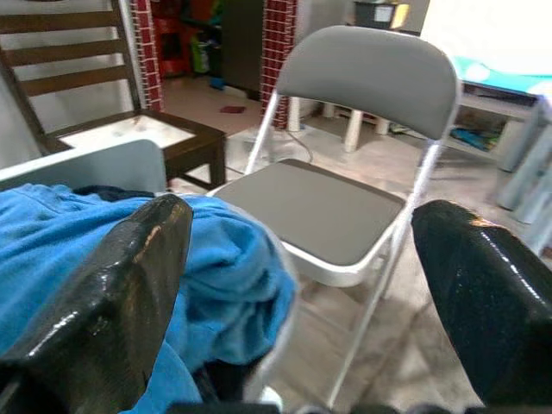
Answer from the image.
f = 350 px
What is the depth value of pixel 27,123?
around 95.0 cm

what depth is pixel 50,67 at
around 100.7 cm

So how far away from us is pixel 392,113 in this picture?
around 77.1 cm

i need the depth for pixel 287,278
around 32.3 cm

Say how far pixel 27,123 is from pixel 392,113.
around 96.4 cm

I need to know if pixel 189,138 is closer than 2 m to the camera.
yes

